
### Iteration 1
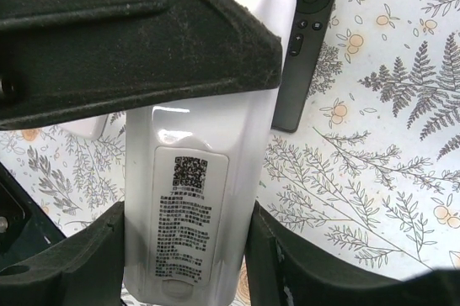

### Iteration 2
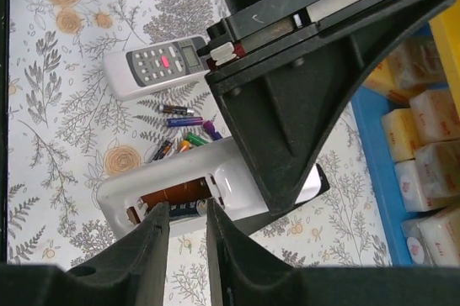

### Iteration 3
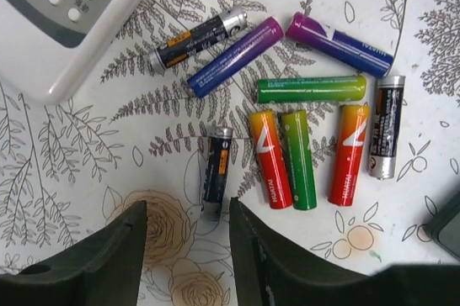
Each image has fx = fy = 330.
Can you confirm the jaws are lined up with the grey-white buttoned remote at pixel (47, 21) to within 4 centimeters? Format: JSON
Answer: {"result": false}
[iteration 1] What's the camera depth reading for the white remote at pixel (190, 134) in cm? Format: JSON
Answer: {"result_cm": 10.3}
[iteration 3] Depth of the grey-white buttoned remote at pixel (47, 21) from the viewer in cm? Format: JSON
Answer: {"result_cm": 12.8}
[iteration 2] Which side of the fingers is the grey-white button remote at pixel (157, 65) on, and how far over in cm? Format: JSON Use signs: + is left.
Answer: {"left_cm": 3.7}
